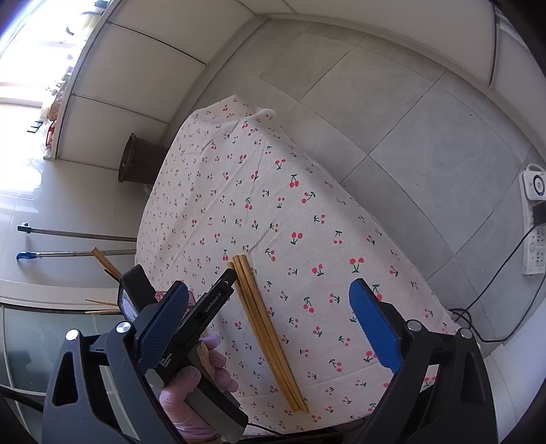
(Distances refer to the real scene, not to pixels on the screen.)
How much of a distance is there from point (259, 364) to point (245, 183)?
26.1cm

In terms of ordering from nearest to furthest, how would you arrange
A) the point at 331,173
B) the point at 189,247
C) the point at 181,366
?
the point at 181,366, the point at 189,247, the point at 331,173

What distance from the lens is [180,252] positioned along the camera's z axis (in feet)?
1.324

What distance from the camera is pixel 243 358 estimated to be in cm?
27.0

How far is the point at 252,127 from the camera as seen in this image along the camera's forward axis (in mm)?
312

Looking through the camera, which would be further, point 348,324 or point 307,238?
point 307,238

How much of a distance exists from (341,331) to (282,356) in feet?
0.288

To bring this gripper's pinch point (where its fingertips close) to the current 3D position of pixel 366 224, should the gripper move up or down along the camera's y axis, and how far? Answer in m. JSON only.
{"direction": "up", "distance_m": 0.038}

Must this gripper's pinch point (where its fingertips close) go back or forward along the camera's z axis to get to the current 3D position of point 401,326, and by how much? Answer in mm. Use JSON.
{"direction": "back", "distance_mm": 61}

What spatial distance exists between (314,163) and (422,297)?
212 mm

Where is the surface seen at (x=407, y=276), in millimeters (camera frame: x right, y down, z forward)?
(132, 48, 166)

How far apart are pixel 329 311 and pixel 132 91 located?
121.9cm

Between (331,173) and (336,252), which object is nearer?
(336,252)

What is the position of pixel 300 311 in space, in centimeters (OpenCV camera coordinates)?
(3.5, 9.7, 22.3)

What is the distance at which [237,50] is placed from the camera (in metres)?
0.856

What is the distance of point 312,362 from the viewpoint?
0.203 meters

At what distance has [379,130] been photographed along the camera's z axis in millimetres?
418

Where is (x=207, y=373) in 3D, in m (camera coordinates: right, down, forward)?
(-0.066, 0.157, 0.177)

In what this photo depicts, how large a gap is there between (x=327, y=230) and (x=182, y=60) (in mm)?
1130

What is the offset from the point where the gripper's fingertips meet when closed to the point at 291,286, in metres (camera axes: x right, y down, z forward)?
(0.025, 0.033, 0.105)

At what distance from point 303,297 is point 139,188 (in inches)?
48.51

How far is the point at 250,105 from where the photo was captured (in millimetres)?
412

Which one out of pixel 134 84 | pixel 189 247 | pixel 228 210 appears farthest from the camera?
pixel 134 84

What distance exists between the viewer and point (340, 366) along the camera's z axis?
0.597 feet

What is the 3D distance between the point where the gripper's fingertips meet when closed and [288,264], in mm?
113

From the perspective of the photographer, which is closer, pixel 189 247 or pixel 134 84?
pixel 189 247

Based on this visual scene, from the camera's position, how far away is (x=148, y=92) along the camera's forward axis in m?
0.801
